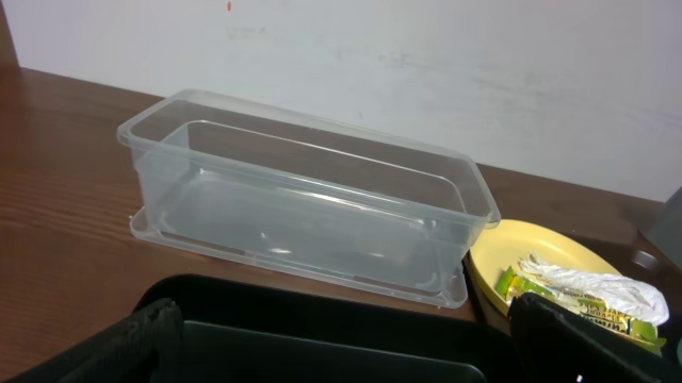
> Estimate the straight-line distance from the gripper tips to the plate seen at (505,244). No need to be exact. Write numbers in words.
Thirty-eight centimetres.
